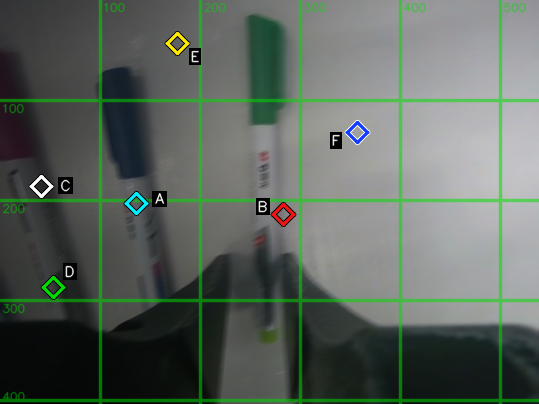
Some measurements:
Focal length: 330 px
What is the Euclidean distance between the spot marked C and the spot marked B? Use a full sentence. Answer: The spot marked C and the spot marked B are 10.1 centimetres apart.
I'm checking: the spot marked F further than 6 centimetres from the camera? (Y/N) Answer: Y
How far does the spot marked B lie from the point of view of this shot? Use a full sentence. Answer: From where the picture was taken, the spot marked B is about 14.9 centimetres away.
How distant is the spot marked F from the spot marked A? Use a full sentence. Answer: A string stretched from the spot marked A to the spot marked F would measure 9.9 centimetres.
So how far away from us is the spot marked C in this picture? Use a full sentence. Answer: The distance between the lens and the spot marked C is 13.1 centimetres.
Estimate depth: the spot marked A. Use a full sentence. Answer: In this image, the depth of the spot marked A is roughly 13.3 centimetres.
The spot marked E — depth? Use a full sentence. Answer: Looking through the camera, the spot marked E is about 13.0 centimetres away.
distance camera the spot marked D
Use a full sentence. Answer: Measured from the camera, the spot marked D is 13.5 centimetres away.
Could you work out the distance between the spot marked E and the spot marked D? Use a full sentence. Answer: The distance separating the spot marked E and the spot marked D is roughly 11.3 centimetres.
